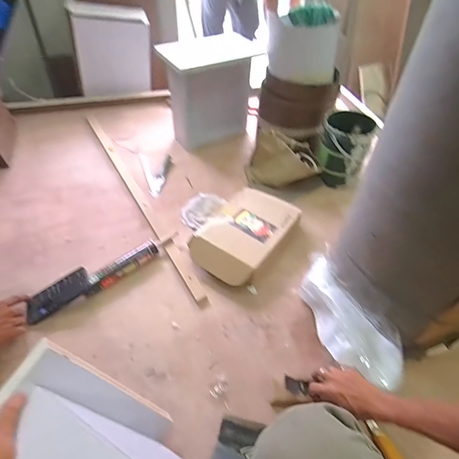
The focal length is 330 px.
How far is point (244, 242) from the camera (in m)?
0.96
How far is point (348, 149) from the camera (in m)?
1.09
